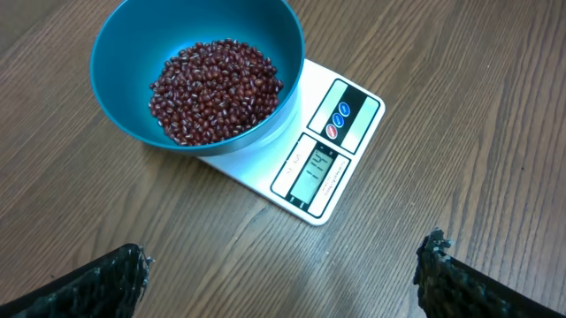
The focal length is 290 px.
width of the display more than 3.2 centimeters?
No

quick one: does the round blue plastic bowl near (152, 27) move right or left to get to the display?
Right

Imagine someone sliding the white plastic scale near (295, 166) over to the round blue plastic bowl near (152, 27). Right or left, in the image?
Left

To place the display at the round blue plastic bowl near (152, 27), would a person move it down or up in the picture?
Up

